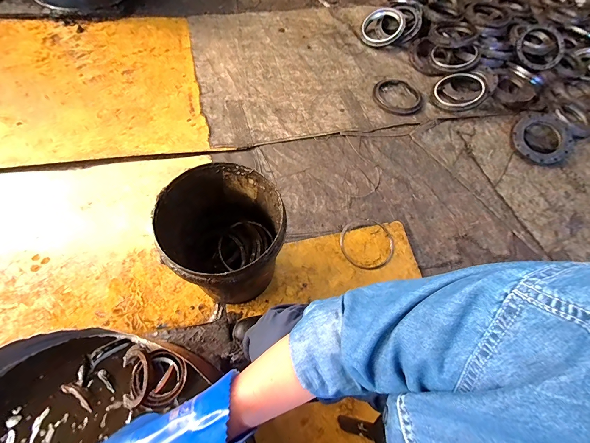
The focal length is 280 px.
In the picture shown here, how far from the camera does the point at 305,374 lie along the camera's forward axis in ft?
1.004

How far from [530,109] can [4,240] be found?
1929 millimetres

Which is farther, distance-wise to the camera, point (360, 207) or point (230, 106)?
point (230, 106)

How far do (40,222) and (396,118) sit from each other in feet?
4.333

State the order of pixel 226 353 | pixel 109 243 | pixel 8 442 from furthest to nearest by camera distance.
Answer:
pixel 109 243, pixel 226 353, pixel 8 442

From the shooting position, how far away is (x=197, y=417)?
28.3 centimetres

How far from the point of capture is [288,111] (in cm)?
115.2

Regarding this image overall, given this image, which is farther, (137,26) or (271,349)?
(137,26)

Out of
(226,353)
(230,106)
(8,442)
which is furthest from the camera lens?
(230,106)

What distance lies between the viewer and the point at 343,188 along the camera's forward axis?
102.0 centimetres

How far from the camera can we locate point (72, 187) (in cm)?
93.0

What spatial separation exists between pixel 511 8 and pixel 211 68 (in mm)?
1343

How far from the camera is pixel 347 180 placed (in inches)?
40.73

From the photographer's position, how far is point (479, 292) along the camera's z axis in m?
0.186

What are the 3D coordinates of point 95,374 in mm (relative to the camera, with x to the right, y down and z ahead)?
(-330, 253, 460)

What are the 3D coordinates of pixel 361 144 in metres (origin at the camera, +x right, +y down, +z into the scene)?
(0.265, -0.304, 1.105)

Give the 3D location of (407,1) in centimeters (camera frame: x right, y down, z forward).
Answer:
(52.4, -102.6, 129.7)

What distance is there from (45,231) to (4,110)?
597 mm

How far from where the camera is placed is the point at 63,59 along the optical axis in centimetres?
119.9

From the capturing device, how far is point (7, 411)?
1.407 ft

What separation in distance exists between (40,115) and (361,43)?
1.379m

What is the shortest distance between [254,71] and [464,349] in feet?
4.342

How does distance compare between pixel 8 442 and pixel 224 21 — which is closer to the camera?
pixel 8 442
